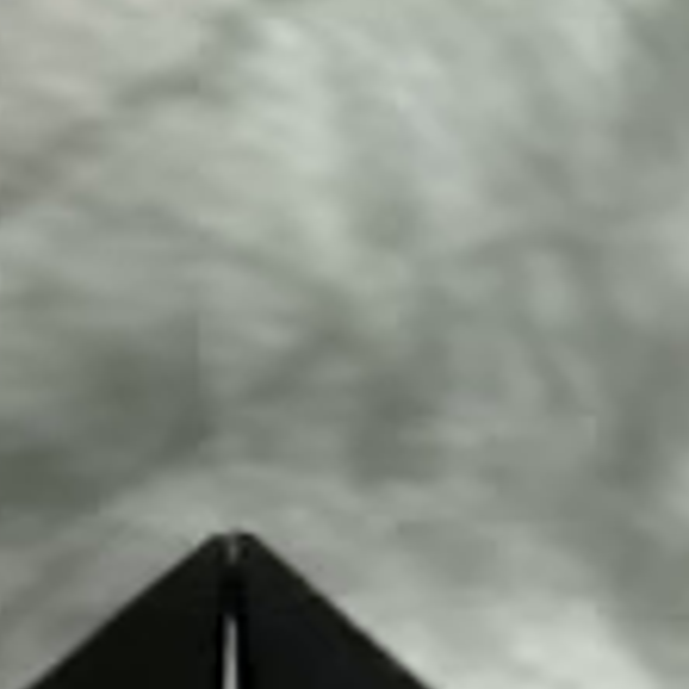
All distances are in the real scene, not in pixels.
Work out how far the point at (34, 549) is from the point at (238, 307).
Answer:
0.037 m
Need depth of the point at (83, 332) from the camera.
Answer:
0.169 m
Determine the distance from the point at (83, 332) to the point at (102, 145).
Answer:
0.021 m
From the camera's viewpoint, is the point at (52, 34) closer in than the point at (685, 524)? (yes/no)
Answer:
yes
